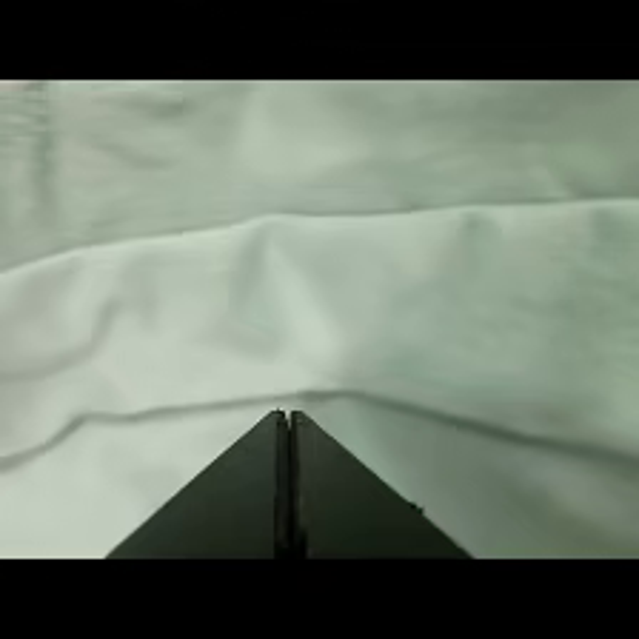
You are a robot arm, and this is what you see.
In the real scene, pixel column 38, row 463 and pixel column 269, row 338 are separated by 8.1 cm, point to point.
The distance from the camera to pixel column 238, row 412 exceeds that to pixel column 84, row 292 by 3.7 cm.
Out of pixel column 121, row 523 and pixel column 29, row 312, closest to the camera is pixel column 29, row 312.
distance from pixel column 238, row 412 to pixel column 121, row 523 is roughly 5.2 cm
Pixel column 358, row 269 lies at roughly 23.7 cm from the camera.
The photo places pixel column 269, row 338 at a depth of 22.9 cm.
